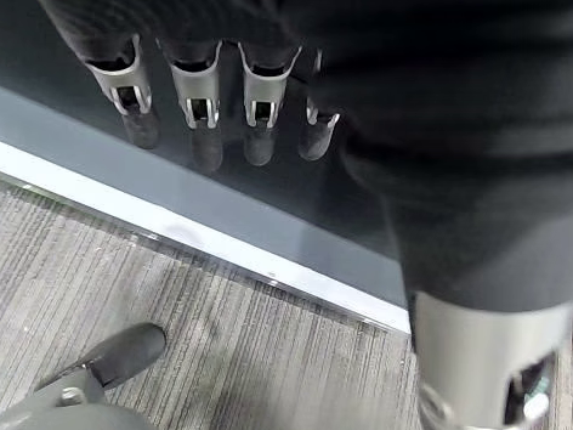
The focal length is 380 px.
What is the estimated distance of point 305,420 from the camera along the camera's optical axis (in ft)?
2.009

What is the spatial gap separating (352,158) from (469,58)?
2.5cm

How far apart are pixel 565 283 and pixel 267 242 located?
0.416 m

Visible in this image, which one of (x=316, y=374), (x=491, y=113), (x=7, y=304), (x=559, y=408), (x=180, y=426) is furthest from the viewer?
(x=559, y=408)

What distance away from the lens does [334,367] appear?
2.107 feet

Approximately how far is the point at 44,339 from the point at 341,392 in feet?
1.518

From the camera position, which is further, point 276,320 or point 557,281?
point 276,320

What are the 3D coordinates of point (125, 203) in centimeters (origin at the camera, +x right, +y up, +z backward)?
(-18.2, 1.3, -41.8)

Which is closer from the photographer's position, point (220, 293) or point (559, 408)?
point (220, 293)

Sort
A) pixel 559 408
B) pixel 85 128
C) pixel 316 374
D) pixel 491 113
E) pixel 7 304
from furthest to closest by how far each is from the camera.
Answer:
pixel 559 408
pixel 316 374
pixel 7 304
pixel 85 128
pixel 491 113

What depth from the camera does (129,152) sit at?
42.9 cm

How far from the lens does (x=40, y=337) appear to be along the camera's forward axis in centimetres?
50.1

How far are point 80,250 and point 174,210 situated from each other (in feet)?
0.653

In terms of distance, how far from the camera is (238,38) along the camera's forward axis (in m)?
0.081

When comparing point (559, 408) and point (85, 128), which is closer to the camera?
point (85, 128)

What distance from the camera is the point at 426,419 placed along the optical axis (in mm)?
93

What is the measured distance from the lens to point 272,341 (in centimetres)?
61.1

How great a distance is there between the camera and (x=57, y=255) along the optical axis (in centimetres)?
52.1

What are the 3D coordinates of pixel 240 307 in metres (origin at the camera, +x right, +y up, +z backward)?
(-0.073, -0.148, -0.602)

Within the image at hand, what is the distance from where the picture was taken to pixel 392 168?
6.5cm

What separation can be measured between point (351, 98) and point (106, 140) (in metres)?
0.423

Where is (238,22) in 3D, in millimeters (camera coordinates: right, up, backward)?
(-10, 38, -75)

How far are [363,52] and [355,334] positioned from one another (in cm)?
65.4
